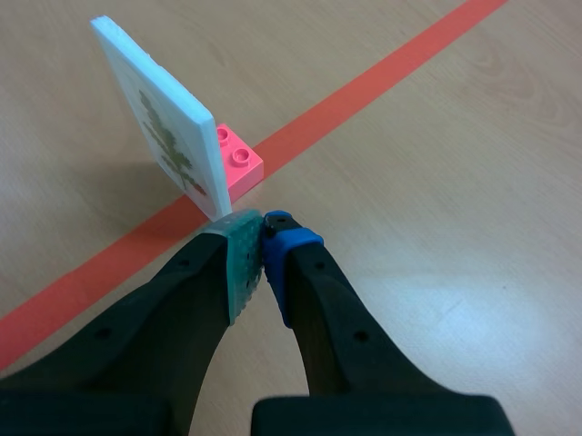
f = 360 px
Is the surface at column 251, row 316 less than 0.3 m from the camera?
A) Yes
B) No
=> A) Yes
Is the surface at column 555, row 90 less than 0.2 m from the camera?
A) Yes
B) No
=> B) No
Is the surface at column 419, row 102 less than 0.6 m from the camera?
A) Yes
B) No
=> A) Yes
Is the surface at column 124, row 43 less than 0.05 m from the camera?
A) No
B) Yes
=> A) No
